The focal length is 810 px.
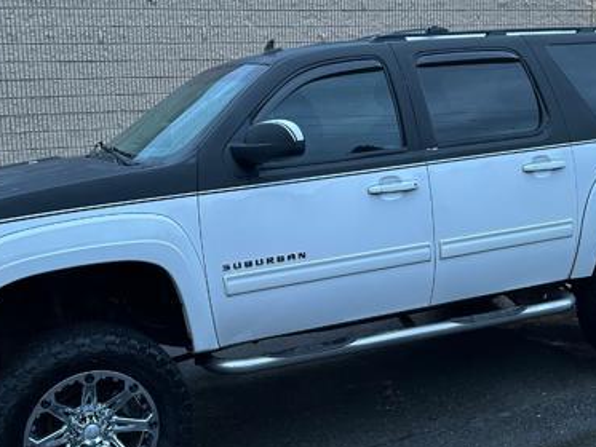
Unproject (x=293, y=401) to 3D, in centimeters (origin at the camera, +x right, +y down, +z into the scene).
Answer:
(-3, 108, 492)

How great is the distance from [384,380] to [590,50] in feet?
7.94

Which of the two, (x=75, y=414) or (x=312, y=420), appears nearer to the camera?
(x=75, y=414)

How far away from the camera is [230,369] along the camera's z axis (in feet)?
12.7

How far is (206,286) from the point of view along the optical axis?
12.2 feet

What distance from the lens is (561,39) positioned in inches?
190

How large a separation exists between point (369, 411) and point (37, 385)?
6.60 ft

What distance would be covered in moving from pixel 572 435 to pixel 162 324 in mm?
2186

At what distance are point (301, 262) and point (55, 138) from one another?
6.74m

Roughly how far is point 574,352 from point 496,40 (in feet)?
7.37

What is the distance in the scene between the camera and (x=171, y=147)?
3.95m

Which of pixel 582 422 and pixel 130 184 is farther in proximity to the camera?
pixel 582 422

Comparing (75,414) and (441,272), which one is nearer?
(75,414)

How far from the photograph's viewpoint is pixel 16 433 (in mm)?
3377

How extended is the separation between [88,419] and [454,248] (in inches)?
78.2

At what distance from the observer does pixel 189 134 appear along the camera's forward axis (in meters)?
3.95

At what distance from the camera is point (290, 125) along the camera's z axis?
3701 millimetres

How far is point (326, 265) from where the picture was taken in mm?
3906

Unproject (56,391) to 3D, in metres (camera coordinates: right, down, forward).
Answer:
(-1.03, 0.72, 3.49)

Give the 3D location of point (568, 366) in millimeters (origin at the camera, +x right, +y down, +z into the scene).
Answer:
(1750, 926, 5237)

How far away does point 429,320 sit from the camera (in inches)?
240
